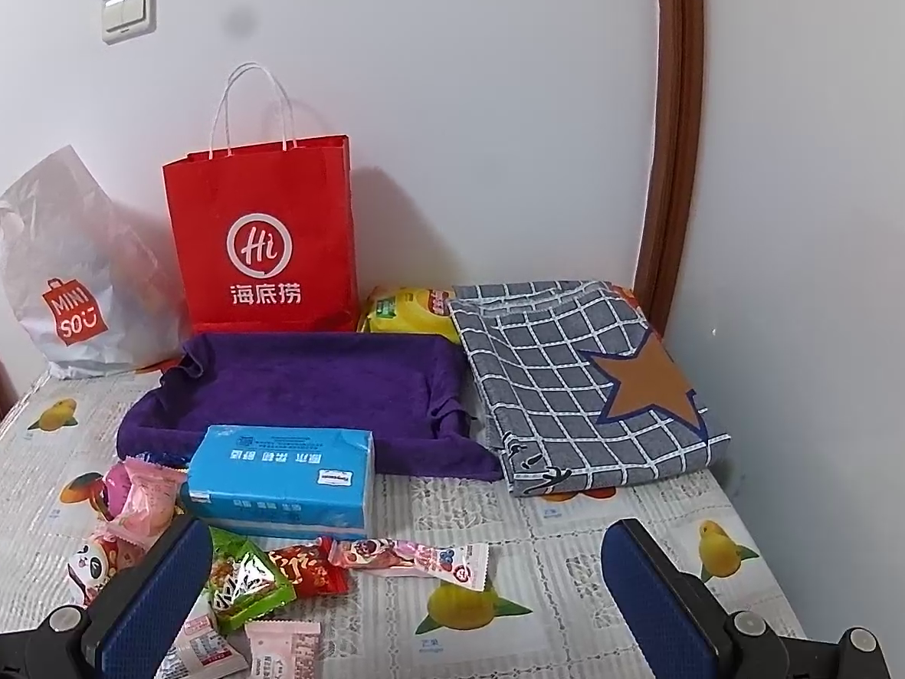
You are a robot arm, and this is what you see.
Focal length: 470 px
For the blue tissue pack to have a smaller x coordinate than the yellow packet seen at <395, 309>, which way must the x-axis increase across the image: right or left?
=> right
If the blue tissue pack gets picked up only if it is not closer to the camera than the yellow packet seen at <395, 309>, does the blue tissue pack get picked up?
=> no
With a gradient filter shading the upper part of the frame, which of the blue tissue pack or the yellow packet seen at <395, 309> receives heavier shading?
=> the yellow packet
If the image were flipped left-to-right, on which side of the blue tissue pack would the yellow packet seen at <395, 309> be, left or right?
=> left
